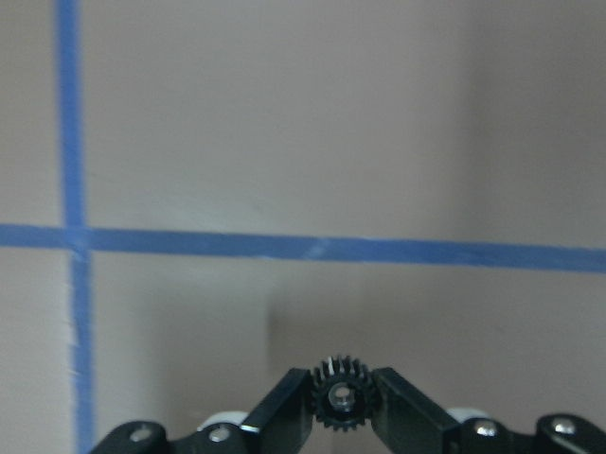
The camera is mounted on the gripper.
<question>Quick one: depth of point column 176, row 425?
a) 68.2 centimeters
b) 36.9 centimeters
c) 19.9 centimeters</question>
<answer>c)</answer>
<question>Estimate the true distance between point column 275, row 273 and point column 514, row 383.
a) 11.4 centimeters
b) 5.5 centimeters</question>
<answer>a)</answer>
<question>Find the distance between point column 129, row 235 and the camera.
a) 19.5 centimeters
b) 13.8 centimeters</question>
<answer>a)</answer>
